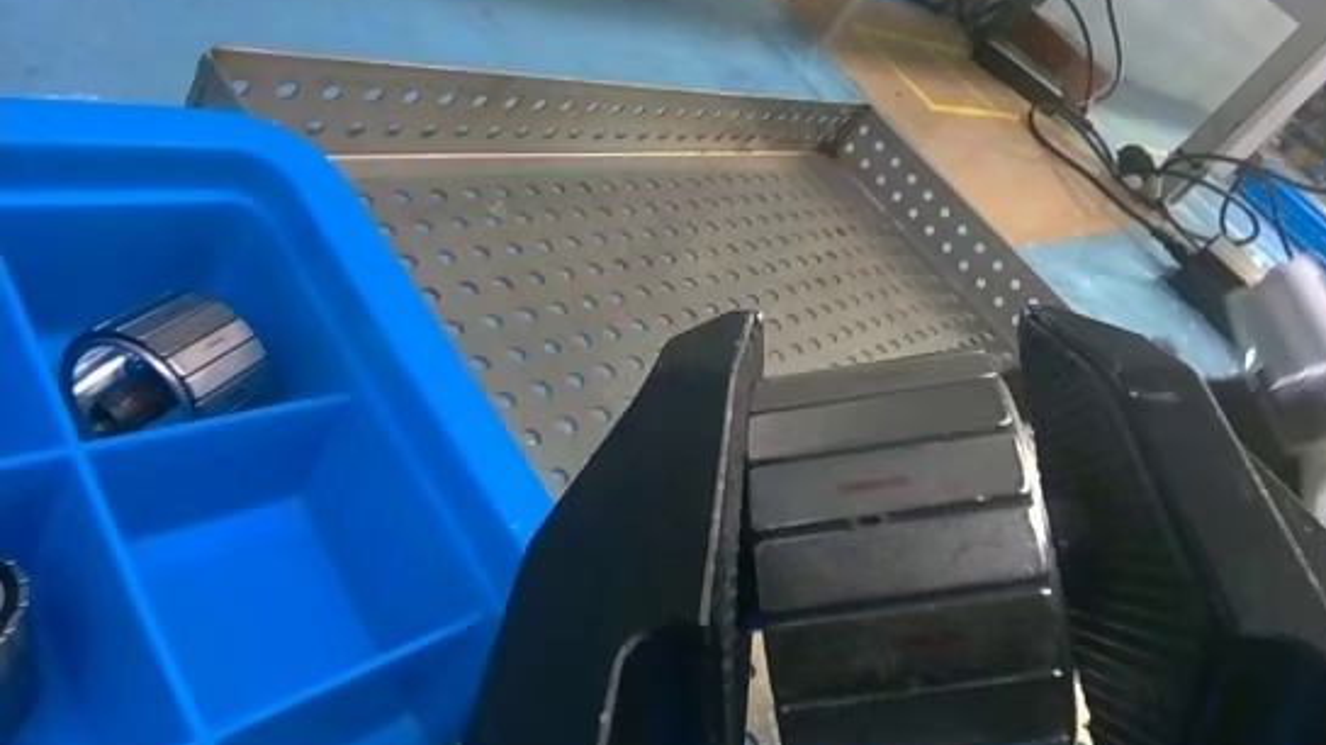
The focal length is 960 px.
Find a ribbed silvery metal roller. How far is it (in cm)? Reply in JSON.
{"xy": [906, 558], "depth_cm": 7.5}
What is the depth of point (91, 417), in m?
0.181
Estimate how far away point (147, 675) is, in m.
0.142
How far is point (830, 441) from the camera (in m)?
0.083
